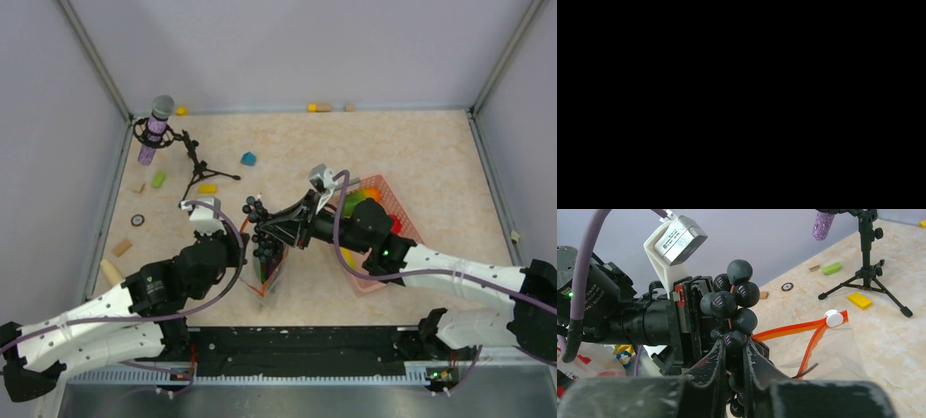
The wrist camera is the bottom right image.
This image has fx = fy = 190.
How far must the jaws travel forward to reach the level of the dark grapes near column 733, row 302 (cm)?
1.4 cm.
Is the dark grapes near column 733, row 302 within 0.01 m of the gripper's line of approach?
No
